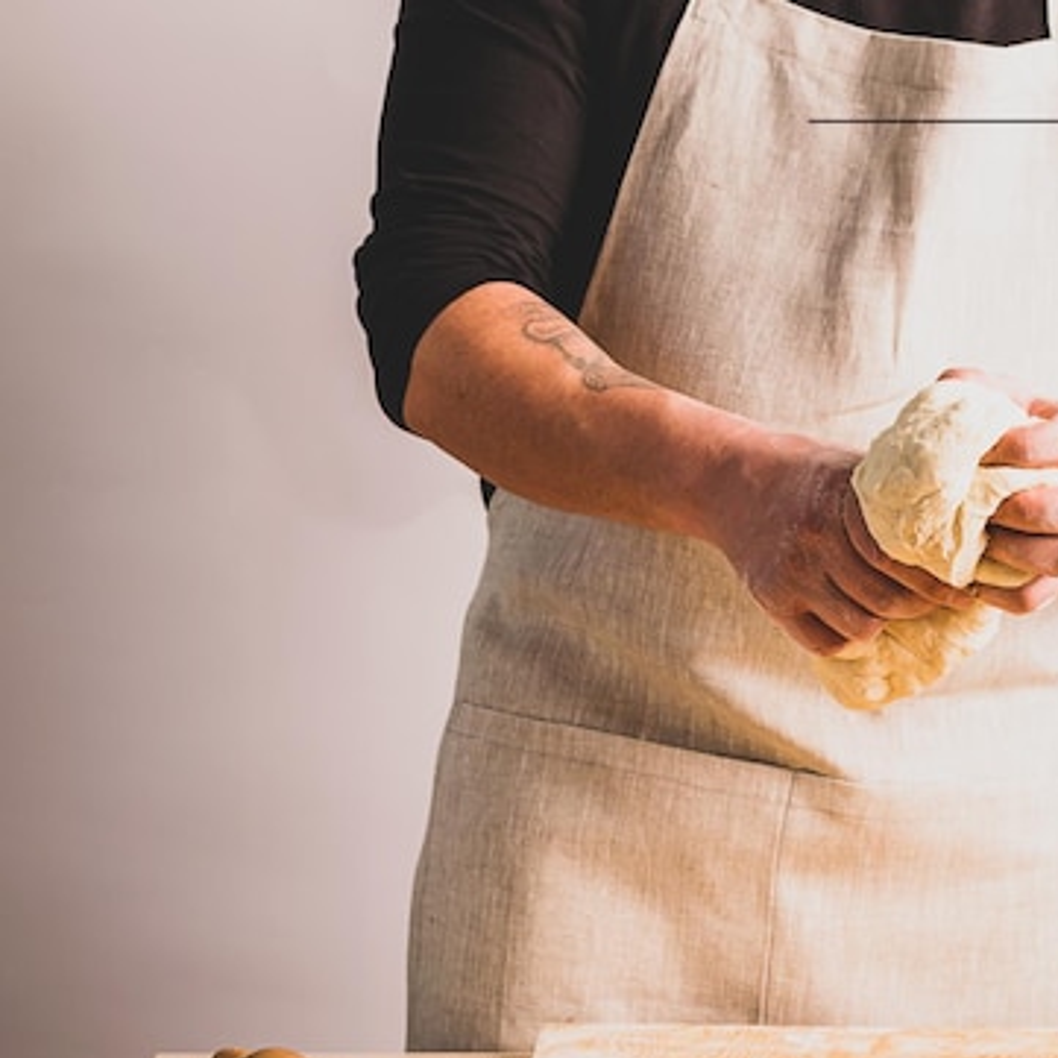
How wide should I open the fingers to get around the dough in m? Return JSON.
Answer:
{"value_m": 0.11}
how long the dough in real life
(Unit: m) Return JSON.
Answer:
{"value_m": 0.21}
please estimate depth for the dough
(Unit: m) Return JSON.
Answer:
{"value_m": 2.27}
